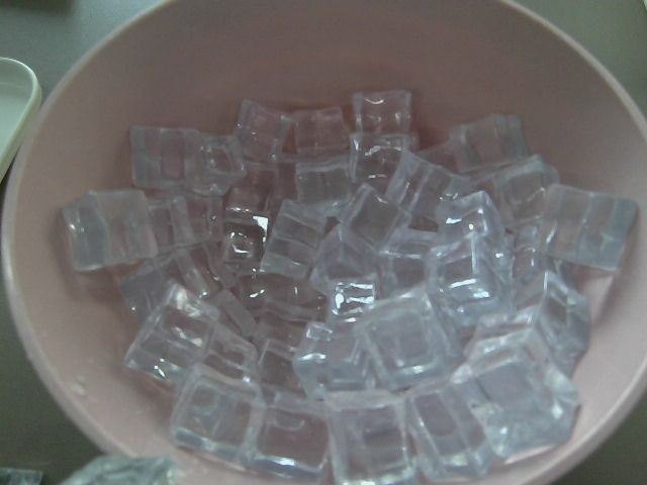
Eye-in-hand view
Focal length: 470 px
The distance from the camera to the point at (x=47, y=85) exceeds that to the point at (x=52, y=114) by 13.5 cm.
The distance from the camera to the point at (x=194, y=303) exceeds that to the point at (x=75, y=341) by 2.9 cm.
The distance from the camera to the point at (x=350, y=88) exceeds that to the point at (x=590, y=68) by 5.0 cm.
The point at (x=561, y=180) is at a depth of 19.3 cm.
